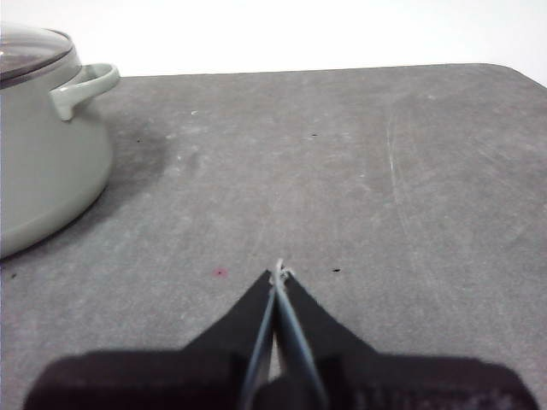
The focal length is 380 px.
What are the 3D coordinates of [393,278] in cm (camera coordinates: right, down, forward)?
(8.3, 5.5, 28.2)

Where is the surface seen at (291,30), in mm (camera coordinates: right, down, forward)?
(20, -302, 673)

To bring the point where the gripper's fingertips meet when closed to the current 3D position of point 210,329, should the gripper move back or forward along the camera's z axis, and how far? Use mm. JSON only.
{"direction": "back", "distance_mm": 45}

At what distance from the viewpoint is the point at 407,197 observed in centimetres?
36.6

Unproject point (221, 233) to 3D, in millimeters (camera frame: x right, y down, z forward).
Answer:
(-50, 26, 331)

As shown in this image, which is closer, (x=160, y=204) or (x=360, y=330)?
(x=360, y=330)

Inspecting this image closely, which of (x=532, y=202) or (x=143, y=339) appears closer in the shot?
(x=143, y=339)

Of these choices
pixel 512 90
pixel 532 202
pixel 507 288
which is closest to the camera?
pixel 507 288

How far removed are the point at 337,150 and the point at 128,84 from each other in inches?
17.18

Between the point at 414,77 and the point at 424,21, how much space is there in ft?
0.31

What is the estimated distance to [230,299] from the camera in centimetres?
27.1

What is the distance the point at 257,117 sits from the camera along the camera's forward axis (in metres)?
0.54

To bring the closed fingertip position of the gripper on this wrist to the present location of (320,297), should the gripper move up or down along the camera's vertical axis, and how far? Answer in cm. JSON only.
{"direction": "down", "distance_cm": 4.0}

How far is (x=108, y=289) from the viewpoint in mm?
282

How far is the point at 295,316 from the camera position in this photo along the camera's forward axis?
3.74 inches

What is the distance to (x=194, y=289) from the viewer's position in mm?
280

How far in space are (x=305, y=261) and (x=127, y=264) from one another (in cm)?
14.0

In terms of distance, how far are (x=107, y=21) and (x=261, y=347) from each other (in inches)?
28.94

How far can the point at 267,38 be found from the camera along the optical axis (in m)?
0.68

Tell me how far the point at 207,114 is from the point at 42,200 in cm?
30.2

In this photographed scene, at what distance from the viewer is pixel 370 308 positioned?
260 mm

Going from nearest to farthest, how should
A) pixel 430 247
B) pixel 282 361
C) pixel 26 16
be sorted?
1. pixel 282 361
2. pixel 430 247
3. pixel 26 16

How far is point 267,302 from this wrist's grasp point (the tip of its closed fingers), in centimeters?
3.1

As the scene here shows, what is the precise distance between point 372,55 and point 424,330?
22.66 inches

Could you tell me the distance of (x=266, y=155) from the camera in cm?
44.7

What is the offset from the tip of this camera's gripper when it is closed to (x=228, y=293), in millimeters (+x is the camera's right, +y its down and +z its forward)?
(-37, 38, 142)

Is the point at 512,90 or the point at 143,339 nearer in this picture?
the point at 143,339
